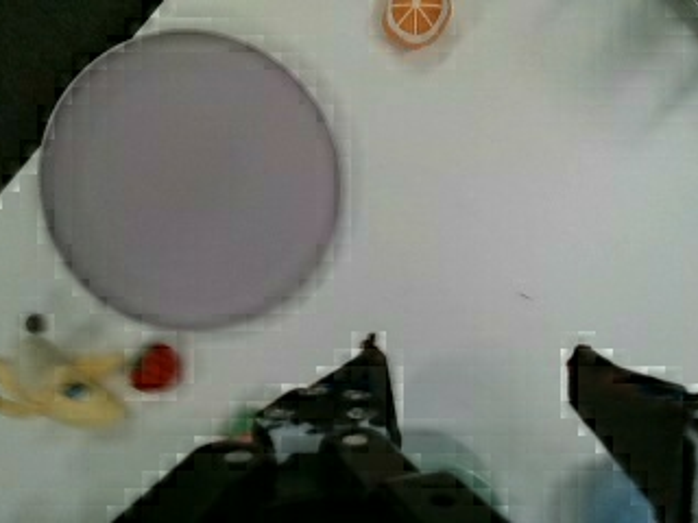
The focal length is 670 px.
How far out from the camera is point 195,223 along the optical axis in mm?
530

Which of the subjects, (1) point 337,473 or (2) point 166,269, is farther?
(2) point 166,269

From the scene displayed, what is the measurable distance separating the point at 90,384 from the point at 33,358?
5.1cm

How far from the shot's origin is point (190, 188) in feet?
1.73

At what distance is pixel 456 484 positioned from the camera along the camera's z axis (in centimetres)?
8.9

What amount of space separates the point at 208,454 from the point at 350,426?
2.5 centimetres

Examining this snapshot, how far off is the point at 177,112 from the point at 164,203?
72 millimetres

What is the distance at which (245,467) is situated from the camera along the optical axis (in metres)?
0.10

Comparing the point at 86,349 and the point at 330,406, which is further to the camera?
the point at 86,349

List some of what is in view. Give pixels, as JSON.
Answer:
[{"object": "table", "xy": [555, 219]}]

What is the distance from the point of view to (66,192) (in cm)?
52.4

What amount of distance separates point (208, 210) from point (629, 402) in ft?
1.39

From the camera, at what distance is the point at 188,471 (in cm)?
10.1

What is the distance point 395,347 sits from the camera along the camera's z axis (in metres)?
0.56

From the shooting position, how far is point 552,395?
56.6 cm

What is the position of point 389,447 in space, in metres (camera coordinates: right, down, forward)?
(0.007, 0.030, 0.109)

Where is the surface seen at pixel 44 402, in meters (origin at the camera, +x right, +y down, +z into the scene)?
(-0.251, 0.116, 0.561)
